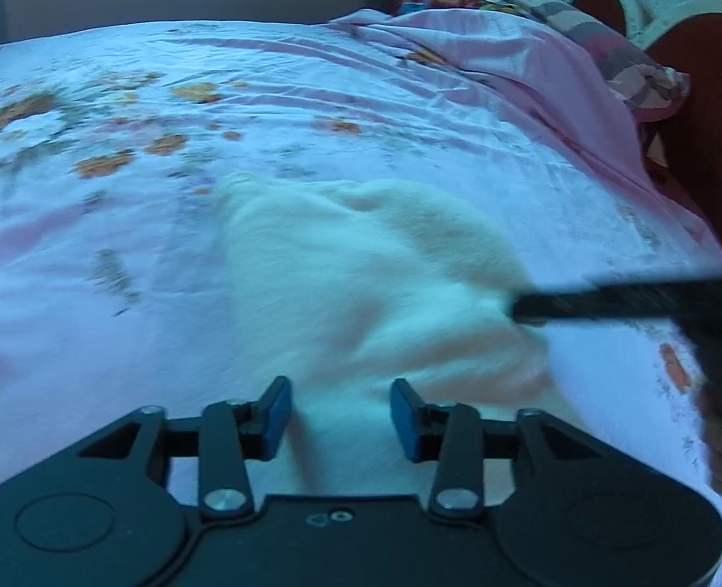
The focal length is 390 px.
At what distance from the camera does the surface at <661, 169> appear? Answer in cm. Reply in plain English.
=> The camera sees the surface at <661, 169> at a depth of 77.3 centimetres.
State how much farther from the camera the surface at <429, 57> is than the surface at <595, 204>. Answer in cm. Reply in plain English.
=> From the camera, the surface at <429, 57> is more distant than the surface at <595, 204> by 18.6 centimetres.
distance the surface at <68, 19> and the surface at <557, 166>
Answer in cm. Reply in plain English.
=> Straight-line distance, the surface at <68, 19> to the surface at <557, 166>: 183.2 centimetres.
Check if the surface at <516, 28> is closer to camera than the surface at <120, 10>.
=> Yep
